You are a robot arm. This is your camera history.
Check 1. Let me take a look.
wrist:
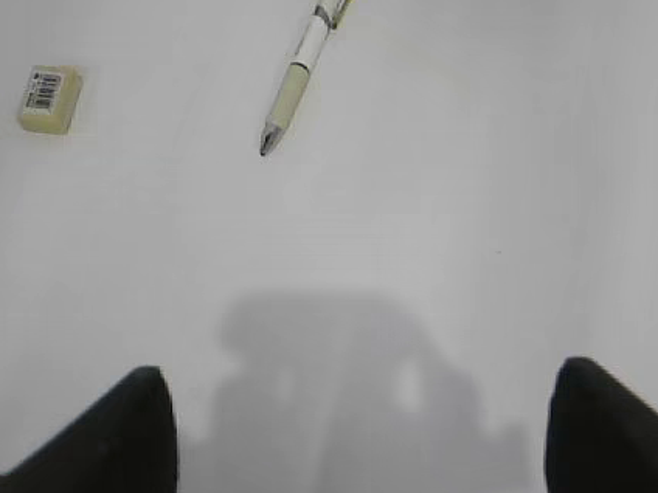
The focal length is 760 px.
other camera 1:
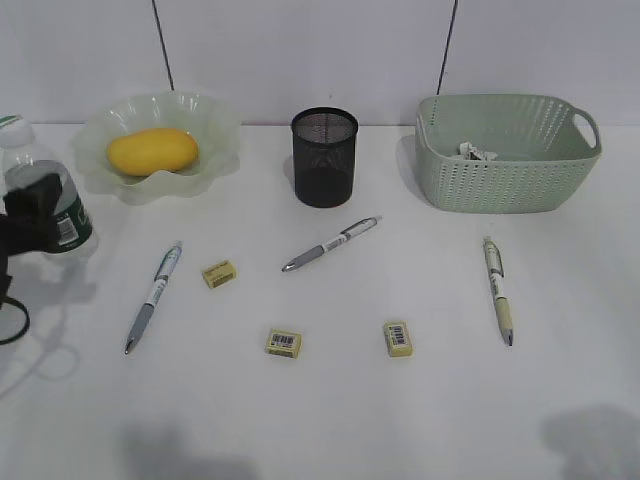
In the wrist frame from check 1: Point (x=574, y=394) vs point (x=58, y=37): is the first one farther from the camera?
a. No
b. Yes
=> a. No
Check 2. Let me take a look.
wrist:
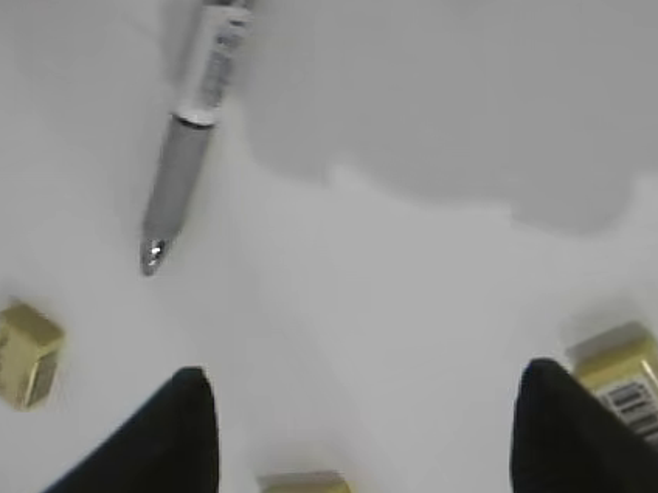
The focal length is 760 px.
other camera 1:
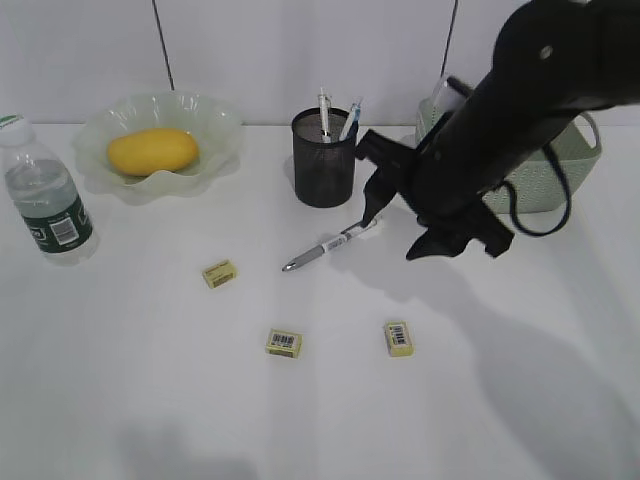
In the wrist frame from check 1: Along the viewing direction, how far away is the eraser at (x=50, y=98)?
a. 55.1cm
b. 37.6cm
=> b. 37.6cm
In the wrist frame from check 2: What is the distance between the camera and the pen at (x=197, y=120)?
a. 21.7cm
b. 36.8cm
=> a. 21.7cm
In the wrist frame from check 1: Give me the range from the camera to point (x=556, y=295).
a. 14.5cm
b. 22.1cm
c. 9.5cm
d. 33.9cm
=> d. 33.9cm
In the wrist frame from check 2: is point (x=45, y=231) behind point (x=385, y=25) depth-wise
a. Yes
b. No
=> a. Yes
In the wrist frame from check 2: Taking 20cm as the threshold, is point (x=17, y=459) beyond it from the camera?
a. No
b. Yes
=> b. Yes
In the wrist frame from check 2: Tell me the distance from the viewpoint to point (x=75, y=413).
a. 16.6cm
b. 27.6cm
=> b. 27.6cm
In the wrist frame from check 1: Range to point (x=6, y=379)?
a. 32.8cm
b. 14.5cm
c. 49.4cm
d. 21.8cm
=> a. 32.8cm
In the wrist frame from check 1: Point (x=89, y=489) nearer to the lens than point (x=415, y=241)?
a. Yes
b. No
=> a. Yes
